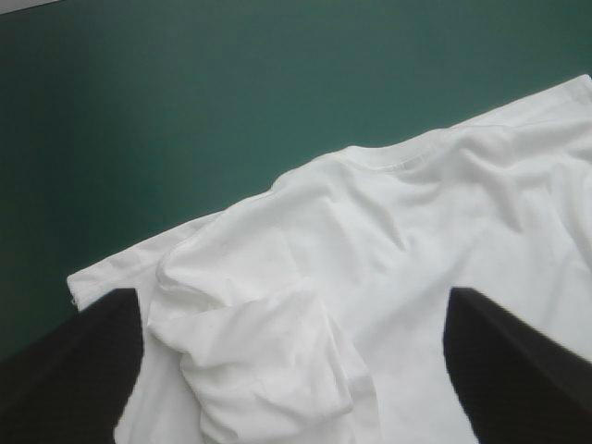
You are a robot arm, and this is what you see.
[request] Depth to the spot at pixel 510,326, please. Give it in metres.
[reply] ~0.095 metres
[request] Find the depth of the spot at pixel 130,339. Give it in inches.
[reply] ~4.4 inches
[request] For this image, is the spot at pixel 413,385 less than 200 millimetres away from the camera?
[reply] no
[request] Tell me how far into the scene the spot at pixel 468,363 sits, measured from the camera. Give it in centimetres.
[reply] ~10.6 centimetres
